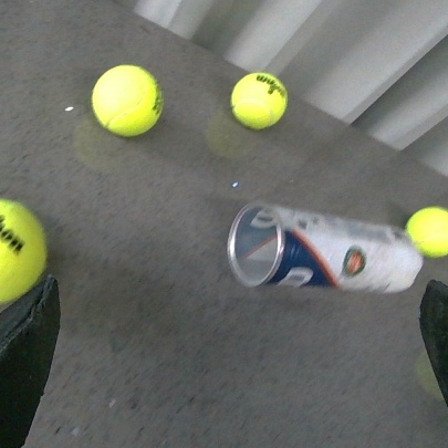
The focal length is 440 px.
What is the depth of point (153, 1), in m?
0.57
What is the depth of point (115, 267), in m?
0.36
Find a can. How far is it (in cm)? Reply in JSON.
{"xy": [280, 246], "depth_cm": 34.1}
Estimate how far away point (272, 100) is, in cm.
52.3
